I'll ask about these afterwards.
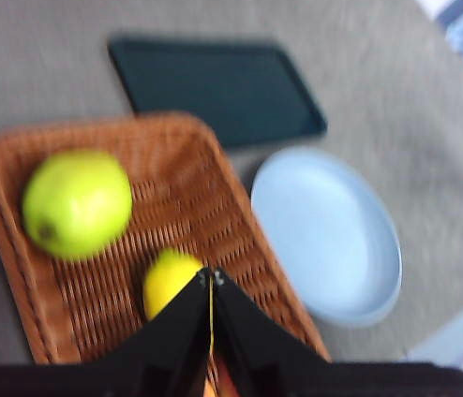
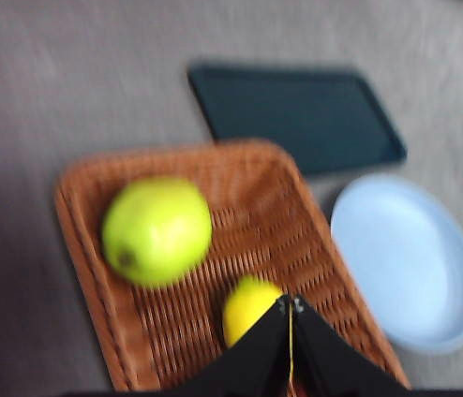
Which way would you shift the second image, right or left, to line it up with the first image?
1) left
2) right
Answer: 1
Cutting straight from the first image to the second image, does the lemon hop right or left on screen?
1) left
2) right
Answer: 2
